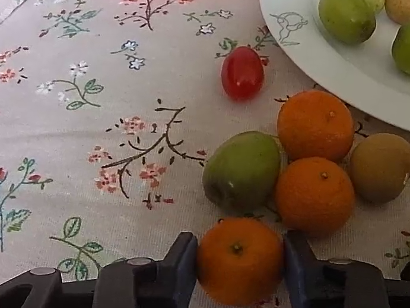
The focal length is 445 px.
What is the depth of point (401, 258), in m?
0.169
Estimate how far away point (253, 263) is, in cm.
13.6
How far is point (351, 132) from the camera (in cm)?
18.4
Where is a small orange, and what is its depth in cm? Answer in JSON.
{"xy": [239, 260], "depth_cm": 13.6}
